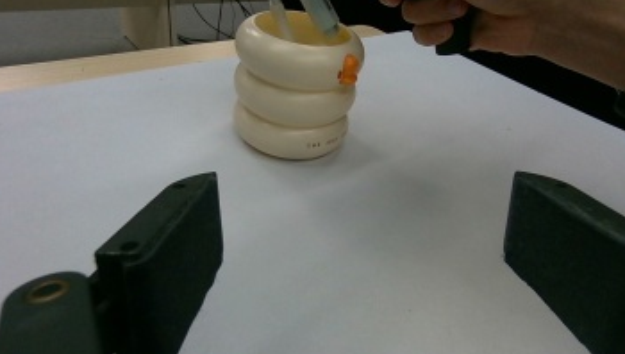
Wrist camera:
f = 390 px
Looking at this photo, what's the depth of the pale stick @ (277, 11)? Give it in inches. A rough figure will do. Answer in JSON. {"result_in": 12}
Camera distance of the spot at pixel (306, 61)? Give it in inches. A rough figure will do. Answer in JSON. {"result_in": 11}
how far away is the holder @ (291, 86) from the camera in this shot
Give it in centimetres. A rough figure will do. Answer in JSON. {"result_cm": 28}
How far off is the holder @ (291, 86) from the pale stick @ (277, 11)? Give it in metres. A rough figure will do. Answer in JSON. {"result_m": 0.08}
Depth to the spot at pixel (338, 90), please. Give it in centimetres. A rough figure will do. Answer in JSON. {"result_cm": 30}
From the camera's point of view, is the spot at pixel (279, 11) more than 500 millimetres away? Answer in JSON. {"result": false}
